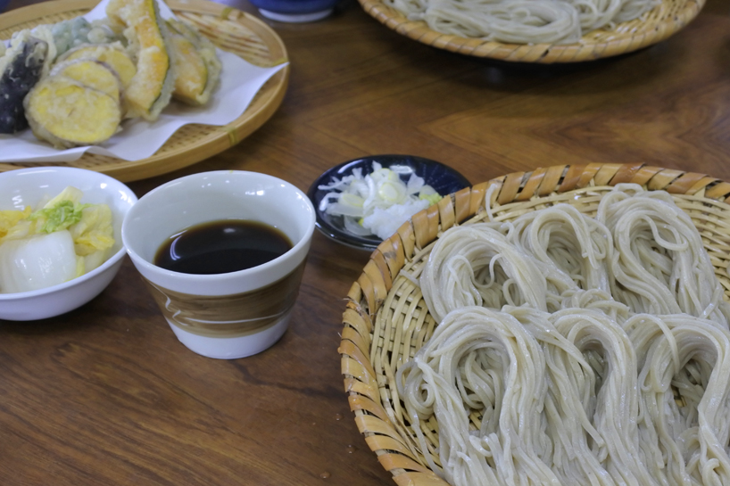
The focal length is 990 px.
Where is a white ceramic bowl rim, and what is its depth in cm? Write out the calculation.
Location: (219, 275)
Endpoints: (123, 239), (314, 225)
Apparent span = √((314 − 123)² + (239 − 225)²) = 192 px
Real span ≈ 8.0 cm
Distance = focal length × real span / apparent span = 990 × 8.0 / 192 = 41.2 cm
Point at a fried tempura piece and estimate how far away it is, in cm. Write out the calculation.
Location: (71, 112)
Endpoints: (25, 102), (120, 123)
Apparent span = √((120 − 25)² + (123 − 102)²) = 97 px
Real span ≈ 5.3 cm
Distance = focal length × real span / apparent span = 990 × 5.3 / 97 = 54.1 cm
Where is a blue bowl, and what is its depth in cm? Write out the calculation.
Location: (418, 165)
Endpoints: (316, 213), (448, 167)
Apparent span = √((448 − 316)² + (213 − 167)²) = 140 px
Real span ≈ 7.6 cm
Distance = focal length × real span / apparent span = 990 × 7.6 / 140 = 53.7 cm
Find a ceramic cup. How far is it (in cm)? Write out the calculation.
Location: (223, 294)
Endpoints: (200, 175), (246, 355)
Apparent span = √((246 − 200)² + (355 − 175)²) = 186 px
Real span ≈ 8.3 cm
Distance = focal length × real span / apparent span = 990 × 8.3 / 186 = 44.2 cm
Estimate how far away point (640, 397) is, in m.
0.42
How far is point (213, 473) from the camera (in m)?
0.41
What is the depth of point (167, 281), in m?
0.41
